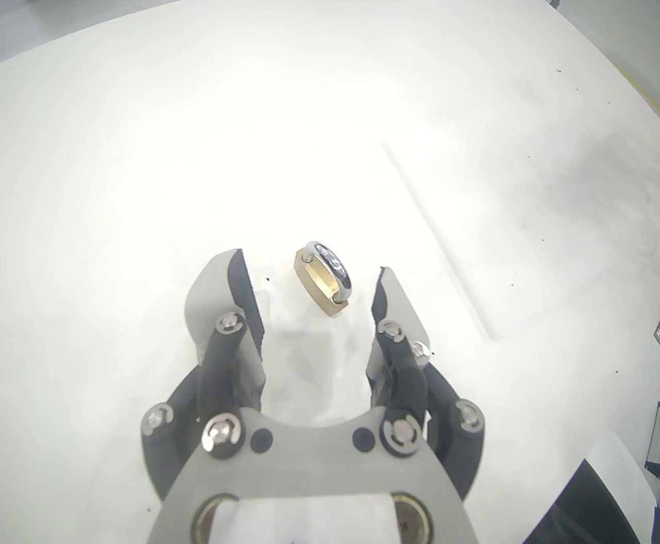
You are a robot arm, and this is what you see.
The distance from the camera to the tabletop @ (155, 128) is 0.199m.
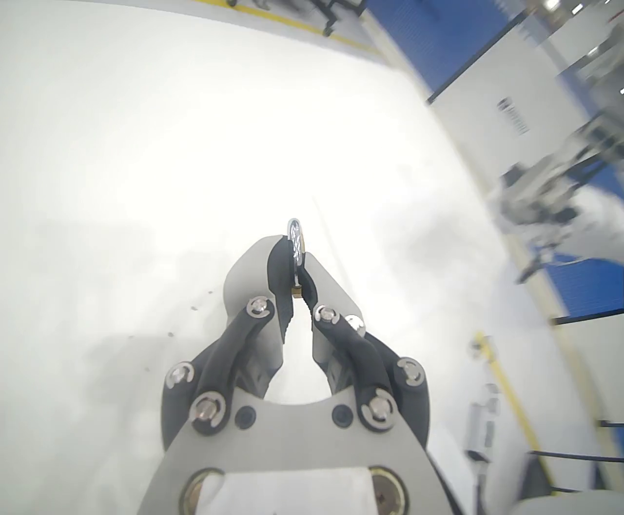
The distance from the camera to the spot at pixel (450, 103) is 2.626m.
